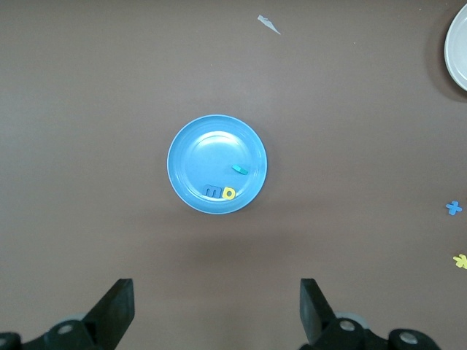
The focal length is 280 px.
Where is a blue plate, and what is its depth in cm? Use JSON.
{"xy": [216, 158], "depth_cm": 57.3}
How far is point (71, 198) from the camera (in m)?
0.589
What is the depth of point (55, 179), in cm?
58.4
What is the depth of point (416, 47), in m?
0.552
